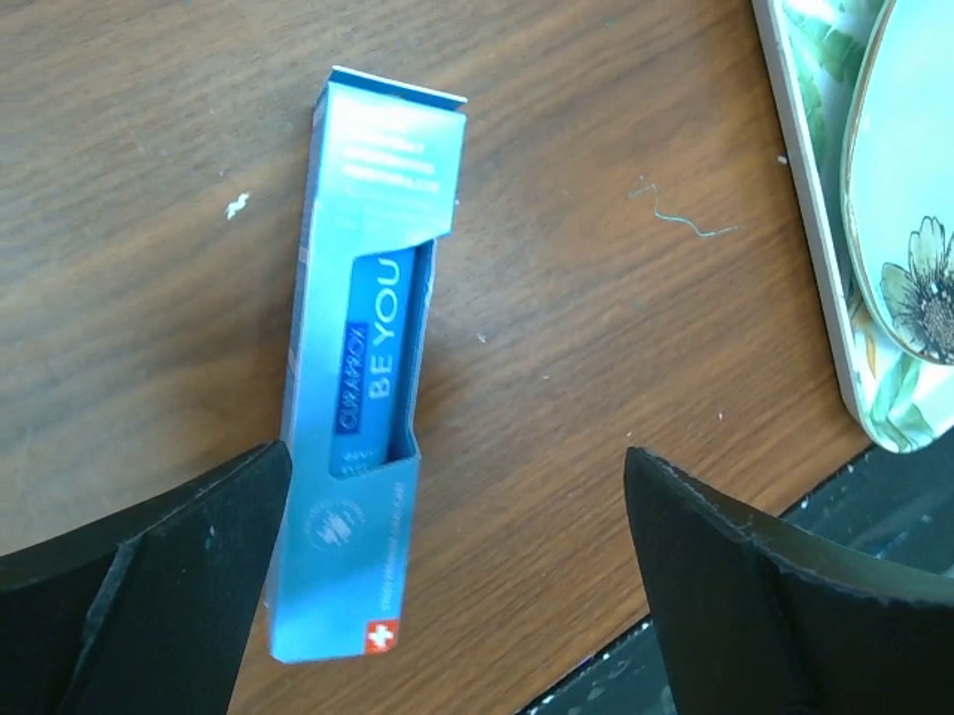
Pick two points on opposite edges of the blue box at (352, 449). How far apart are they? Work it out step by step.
True span ≈ 16.1 cm
Opposite edges: (329, 658), (393, 82)
Apparent span = sqrt((393 - 329)^2 + (658 - 82)^2) = 580 px
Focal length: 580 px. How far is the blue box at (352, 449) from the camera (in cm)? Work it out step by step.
Distance from the camera = focal length * true span / apparent span = 580 * 16.1 / 580 = 16.1 cm
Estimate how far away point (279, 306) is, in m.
0.18
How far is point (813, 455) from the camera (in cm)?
28.7
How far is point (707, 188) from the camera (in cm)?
23.0
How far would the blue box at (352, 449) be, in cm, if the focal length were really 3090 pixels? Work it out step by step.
Distance from the camera = focal length * true span / apparent span = 3090 * 16.1 / 580 = 85.8 cm
